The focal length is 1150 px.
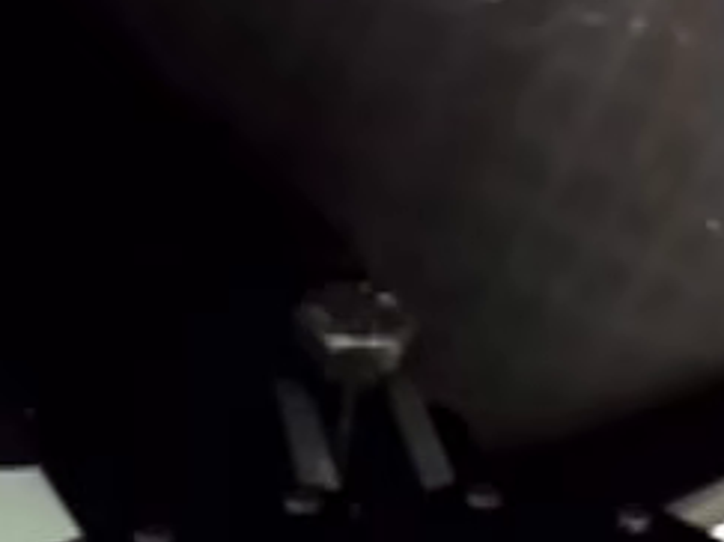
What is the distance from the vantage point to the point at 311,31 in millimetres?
157

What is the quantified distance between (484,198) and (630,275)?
31mm

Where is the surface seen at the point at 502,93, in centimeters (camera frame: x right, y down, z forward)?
(2.1, -2.6, 16.7)

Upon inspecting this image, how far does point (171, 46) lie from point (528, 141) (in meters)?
0.056

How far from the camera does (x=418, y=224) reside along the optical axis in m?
0.174

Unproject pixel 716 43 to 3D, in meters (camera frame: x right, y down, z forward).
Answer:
(0.056, -0.035, 0.171)

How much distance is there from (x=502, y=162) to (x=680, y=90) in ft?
0.103

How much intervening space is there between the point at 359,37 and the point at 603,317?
65mm

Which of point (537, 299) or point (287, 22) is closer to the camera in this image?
point (287, 22)

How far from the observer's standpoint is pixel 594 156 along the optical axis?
0.575ft

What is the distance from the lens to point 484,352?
0.187 m

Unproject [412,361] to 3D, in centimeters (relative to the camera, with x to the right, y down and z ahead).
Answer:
(0.8, 1.5, 18.5)

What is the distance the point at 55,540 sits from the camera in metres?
0.193

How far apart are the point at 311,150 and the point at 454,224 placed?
2.6 cm

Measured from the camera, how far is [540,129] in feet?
0.562

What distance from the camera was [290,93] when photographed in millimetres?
160

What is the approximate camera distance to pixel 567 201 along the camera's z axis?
178 millimetres

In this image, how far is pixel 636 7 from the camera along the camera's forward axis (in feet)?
0.542

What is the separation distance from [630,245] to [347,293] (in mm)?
49
